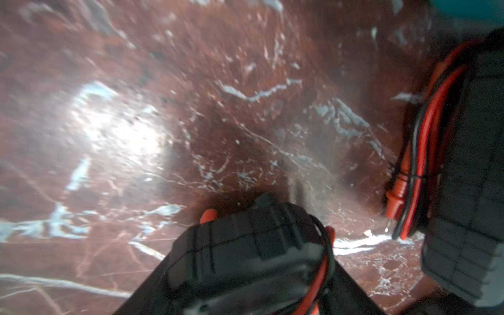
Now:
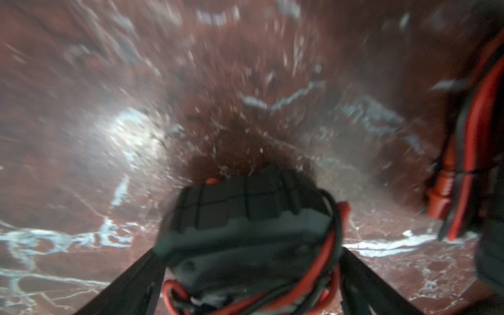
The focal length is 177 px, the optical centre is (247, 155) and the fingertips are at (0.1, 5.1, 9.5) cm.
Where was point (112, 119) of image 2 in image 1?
[74, 91]
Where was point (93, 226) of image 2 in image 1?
[42, 212]
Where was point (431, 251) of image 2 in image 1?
[386, 251]
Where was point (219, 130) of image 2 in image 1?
[195, 116]
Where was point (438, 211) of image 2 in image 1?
[394, 212]
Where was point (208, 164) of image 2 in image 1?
[182, 152]
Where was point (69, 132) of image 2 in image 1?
[19, 101]
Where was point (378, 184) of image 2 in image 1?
[345, 185]
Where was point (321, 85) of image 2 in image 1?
[299, 83]
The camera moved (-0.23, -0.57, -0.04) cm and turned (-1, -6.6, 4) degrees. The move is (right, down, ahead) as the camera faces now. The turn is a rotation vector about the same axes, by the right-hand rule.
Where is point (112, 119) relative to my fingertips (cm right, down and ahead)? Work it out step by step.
Same point in image 1: (74, 91)
Lens distortion: small, but non-square pixels can throw off triangulation
Depth ~ 7.9 cm
Right of the camera = (x - centre x) * depth / focal length = (112 - 247) * 7.9 / 177 = -6.0 cm
Down from the camera = (y - centre y) * depth / focal length = (119 - 155) * 7.9 / 177 = -1.6 cm
Offset = (right, down, depth) - fingertips = (-6.0, -1.6, 7.9) - (0.1, 5.1, 9.5) = (-6.1, -6.7, -1.6) cm
Between the fingers? no
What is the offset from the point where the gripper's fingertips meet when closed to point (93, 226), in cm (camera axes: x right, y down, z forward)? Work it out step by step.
Same point in image 1: (42, 212)
Lens distortion: small, but non-square pixels can throw off triangulation
Depth ~ 10.4 cm
Right of the camera ~ -9.0 cm
Down from the camera ~ 3.9 cm
Offset = (right, down, depth) - fingertips = (-9.0, 3.9, 10.4) - (0.1, 5.1, 9.5) = (-9.1, -1.2, 0.9) cm
Between the fingers? no
